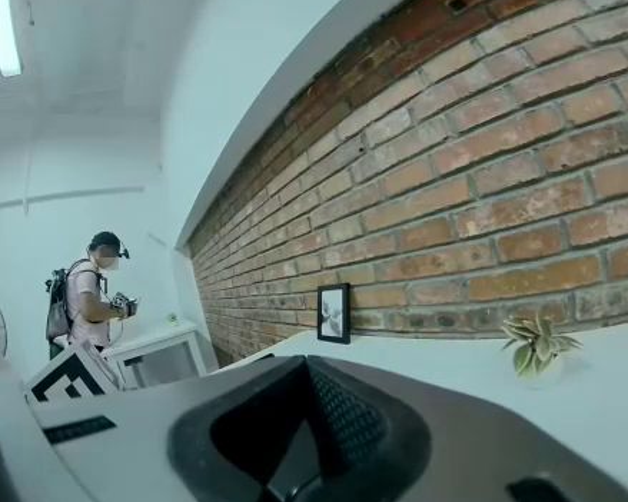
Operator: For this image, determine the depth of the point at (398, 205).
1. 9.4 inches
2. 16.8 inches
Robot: 2
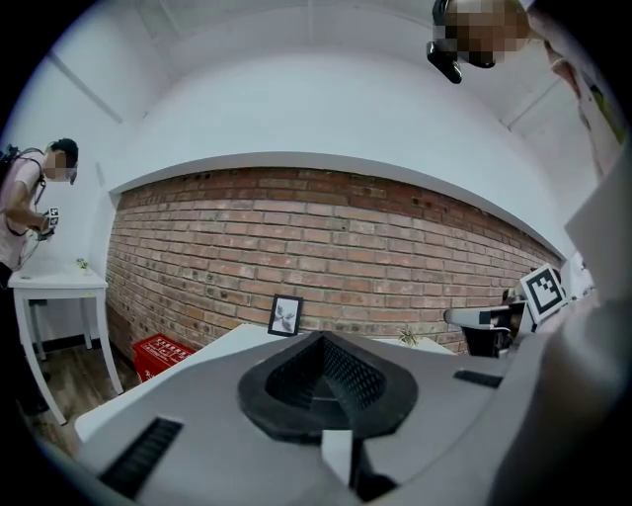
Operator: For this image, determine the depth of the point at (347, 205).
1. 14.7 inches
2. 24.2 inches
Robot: 2
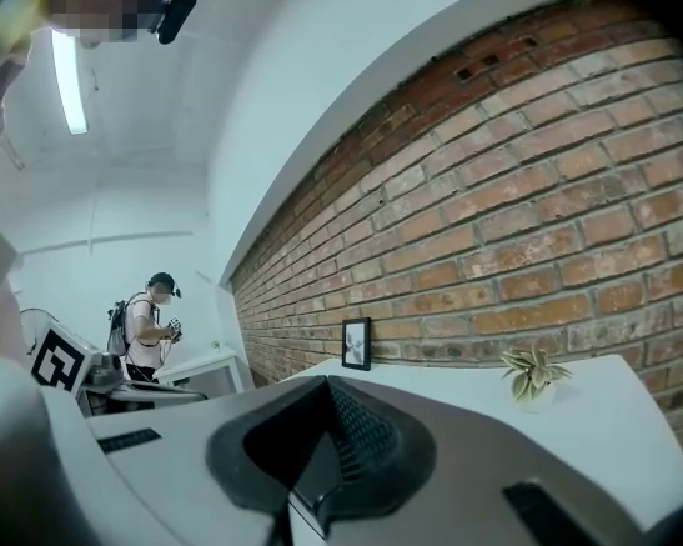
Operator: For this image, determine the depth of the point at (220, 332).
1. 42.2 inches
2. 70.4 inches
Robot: 2
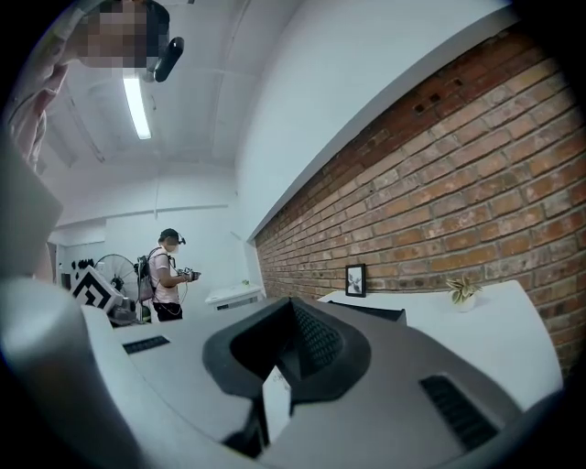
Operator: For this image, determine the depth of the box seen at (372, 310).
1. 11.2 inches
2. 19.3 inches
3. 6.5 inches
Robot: 1
